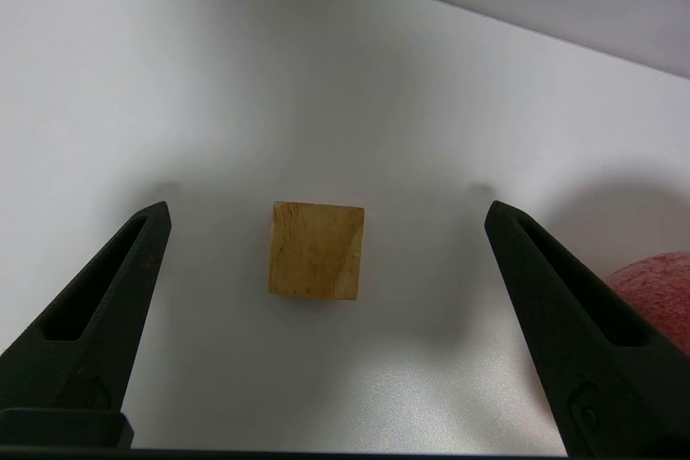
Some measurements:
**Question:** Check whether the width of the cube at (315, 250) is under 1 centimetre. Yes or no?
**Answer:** No.

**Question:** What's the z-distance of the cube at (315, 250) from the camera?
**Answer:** 0.116 metres.

